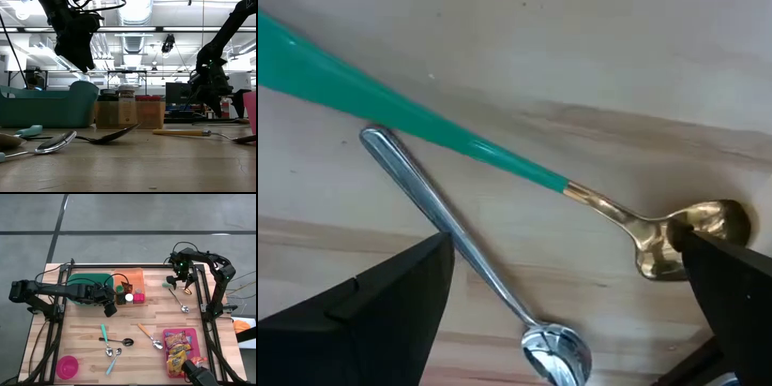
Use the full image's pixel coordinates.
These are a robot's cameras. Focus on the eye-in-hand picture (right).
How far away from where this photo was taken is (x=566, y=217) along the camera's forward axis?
0.141 m

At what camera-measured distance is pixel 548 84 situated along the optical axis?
0.102 meters

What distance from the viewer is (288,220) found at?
0.159 meters

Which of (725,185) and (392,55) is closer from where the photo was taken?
(392,55)

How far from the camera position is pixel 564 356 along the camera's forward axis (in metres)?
0.203

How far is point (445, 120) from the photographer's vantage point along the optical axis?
0.112 m

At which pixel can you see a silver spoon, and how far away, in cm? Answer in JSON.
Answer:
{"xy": [468, 254], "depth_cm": 16.0}

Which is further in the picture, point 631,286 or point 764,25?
point 631,286

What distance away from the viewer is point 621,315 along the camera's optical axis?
0.195 metres

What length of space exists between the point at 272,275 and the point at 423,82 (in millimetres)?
155

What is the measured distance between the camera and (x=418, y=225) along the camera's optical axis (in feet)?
0.504

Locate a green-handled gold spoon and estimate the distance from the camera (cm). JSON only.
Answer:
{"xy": [524, 167], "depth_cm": 11.8}

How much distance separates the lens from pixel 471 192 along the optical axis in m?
0.136

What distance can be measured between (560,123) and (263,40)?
0.278 feet

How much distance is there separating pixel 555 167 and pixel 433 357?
0.670ft

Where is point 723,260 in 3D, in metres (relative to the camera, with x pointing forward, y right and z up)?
(0.083, 0.052, -0.017)

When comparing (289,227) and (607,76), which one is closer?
(607,76)

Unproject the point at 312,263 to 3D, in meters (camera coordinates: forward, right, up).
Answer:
(0.183, -0.101, -0.036)
